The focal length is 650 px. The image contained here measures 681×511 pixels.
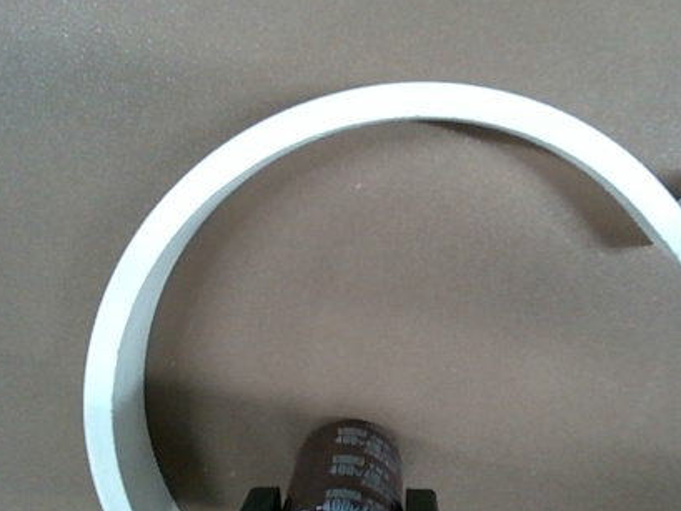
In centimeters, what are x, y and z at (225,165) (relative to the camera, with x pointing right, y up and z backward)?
(-2.4, 1.9, -14.1)

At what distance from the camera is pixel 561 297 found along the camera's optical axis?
167 mm

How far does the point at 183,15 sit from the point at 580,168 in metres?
0.103

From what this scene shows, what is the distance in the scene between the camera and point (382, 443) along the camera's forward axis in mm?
167

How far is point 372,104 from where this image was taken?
0.453 ft

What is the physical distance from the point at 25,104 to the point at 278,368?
0.090 metres

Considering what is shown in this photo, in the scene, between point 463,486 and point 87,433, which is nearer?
point 87,433

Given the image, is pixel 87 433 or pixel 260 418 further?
pixel 260 418

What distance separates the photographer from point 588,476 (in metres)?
0.175

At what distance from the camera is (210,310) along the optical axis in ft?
0.556

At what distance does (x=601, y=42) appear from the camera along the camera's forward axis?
0.157m

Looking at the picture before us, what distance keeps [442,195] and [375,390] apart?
5.5 cm

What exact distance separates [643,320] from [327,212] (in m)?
0.089

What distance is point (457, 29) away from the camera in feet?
0.517

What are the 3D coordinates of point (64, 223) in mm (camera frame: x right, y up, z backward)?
(-70, 8, -168)

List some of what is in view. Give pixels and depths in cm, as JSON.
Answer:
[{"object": "white curved clip", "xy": [129, 353], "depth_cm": 15.4}, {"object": "capacitor", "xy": [343, 495], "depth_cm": 13.6}]

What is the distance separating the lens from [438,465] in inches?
6.92
